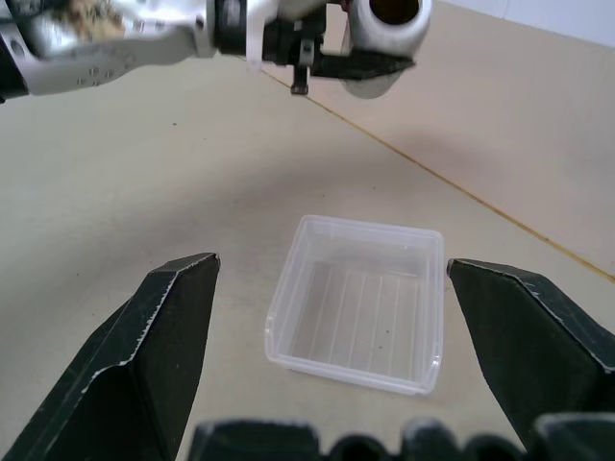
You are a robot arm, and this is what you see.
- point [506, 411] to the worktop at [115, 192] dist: 38.4 cm
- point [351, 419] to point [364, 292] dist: 8.9 cm
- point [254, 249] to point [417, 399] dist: 16.5 cm
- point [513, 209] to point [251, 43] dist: 25.1 cm
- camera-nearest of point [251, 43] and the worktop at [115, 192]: point [251, 43]
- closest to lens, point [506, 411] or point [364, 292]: point [506, 411]
